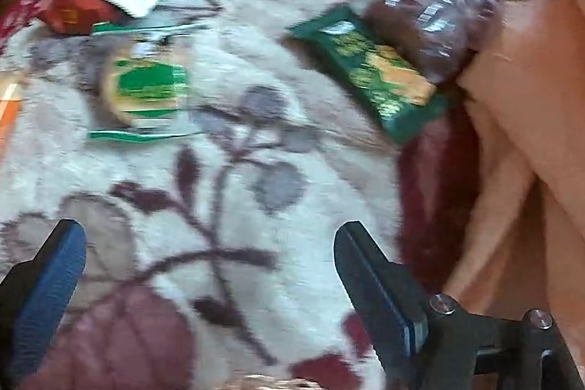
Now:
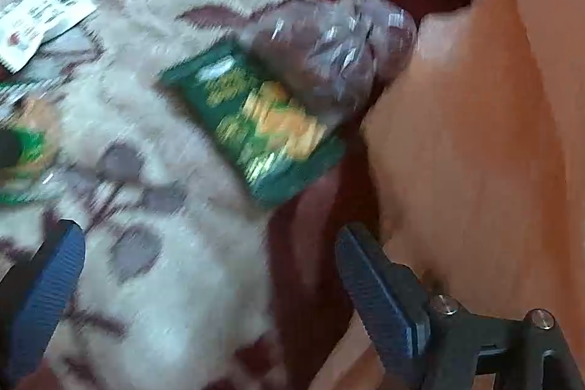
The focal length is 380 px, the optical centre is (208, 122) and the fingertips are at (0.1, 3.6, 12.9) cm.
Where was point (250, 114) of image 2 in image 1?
[373, 67]
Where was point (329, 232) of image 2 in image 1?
[445, 169]
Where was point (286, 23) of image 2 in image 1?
out of view
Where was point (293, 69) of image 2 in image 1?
[404, 34]
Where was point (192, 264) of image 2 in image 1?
[334, 196]
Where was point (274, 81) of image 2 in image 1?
[385, 44]
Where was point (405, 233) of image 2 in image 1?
[510, 162]
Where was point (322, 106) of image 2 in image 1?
[429, 66]
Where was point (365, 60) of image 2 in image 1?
[459, 32]
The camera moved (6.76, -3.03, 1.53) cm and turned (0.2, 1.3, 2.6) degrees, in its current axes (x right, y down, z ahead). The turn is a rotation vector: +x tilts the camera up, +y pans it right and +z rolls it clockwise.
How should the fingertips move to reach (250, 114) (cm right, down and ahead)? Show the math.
Same point in image 1: (373, 67)
Lens distortion: too large to triangulate
Estimated depth ≈ 18.5 cm
Right of the camera = (x - centre x) × depth / focal length = (250 - 208) × 18.5 / 380 = 2.0 cm
Down from the camera = (y - centre y) × depth / focal length = (114 - 122) × 18.5 / 380 = -0.4 cm
From the fingertips = (right, down, depth) - fingertips = (2.0, -0.4, 18.5) - (0.1, 3.6, 12.9) = (1.9, -4.0, 5.6) cm
Between the fingers? no
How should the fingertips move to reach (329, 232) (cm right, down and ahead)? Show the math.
Same point in image 1: (445, 169)
Lens distortion: too large to triangulate
Estimated depth ≈ 16.0 cm
Right of the camera ≈ 5.4 cm
Down from the camera ≈ 5.0 cm
From the fingertips = (right, down, depth) - fingertips = (5.4, 5.0, 16.0) - (0.1, 3.6, 12.9) = (5.3, 1.4, 3.1) cm
Between the fingers? no
